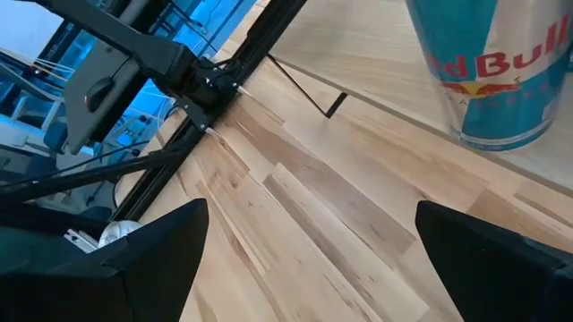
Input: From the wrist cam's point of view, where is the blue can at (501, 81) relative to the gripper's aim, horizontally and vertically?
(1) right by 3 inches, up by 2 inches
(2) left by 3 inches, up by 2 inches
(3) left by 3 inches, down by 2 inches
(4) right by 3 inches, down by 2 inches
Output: (1)
